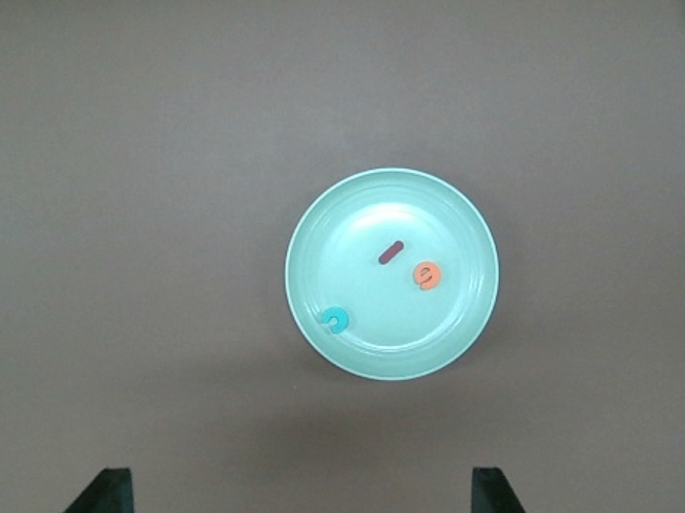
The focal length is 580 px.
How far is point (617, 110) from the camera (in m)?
0.547
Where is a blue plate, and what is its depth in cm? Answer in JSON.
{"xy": [392, 272], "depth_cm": 54.8}
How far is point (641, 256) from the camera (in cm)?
55.5
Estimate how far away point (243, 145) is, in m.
0.549
